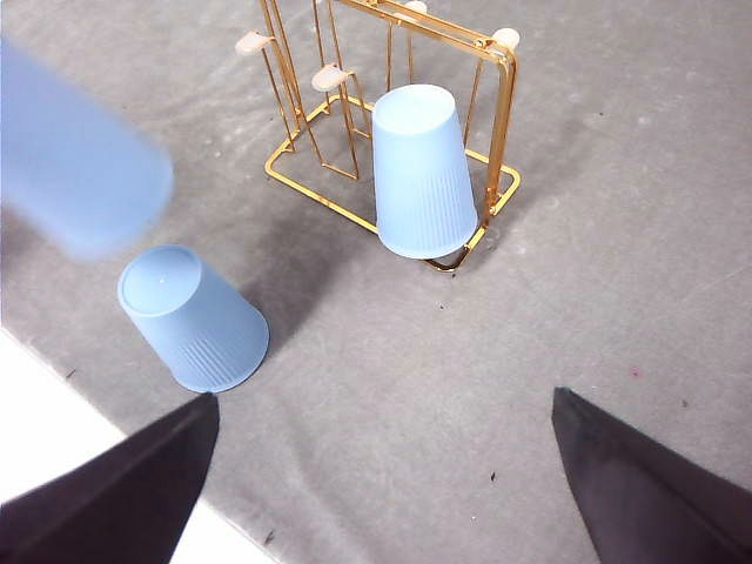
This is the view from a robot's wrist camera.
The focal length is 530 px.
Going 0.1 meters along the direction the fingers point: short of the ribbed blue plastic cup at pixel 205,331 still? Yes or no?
Yes
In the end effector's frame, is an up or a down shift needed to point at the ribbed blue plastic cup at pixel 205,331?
Down
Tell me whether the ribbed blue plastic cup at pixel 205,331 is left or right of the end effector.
Left
